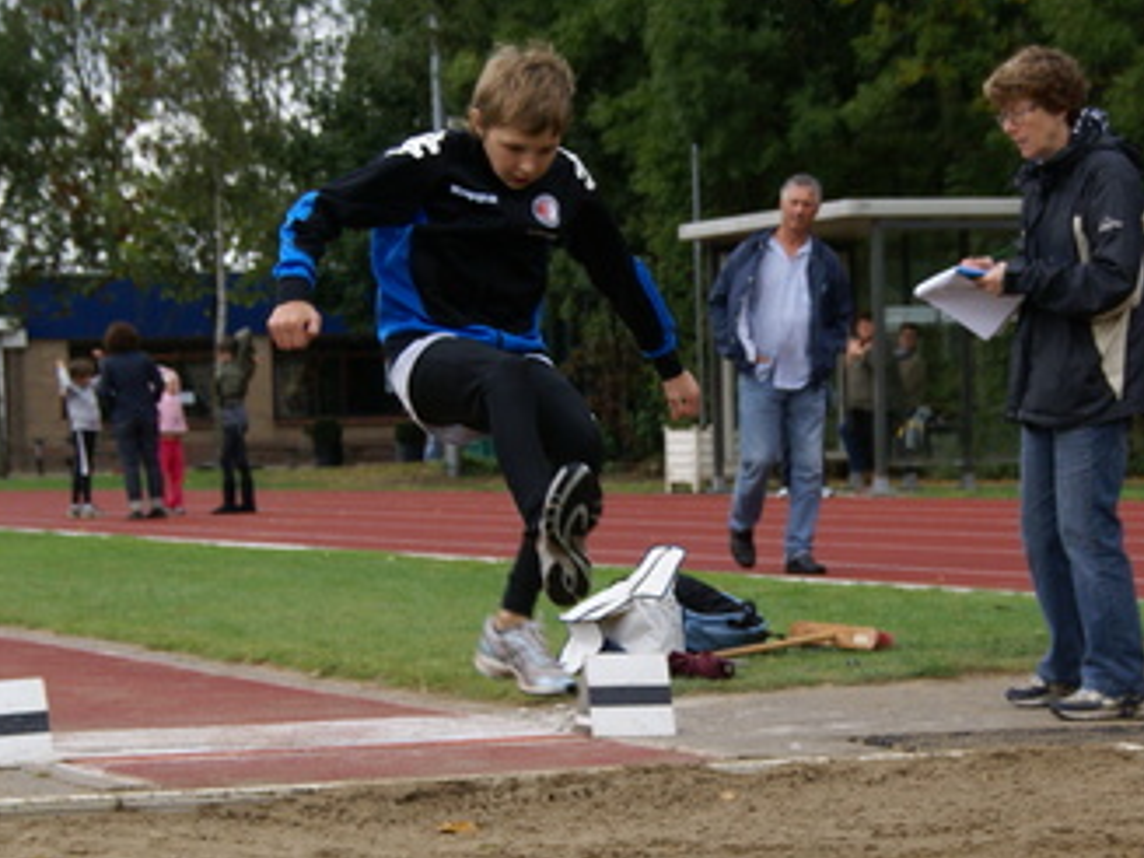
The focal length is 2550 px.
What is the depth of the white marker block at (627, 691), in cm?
769.1
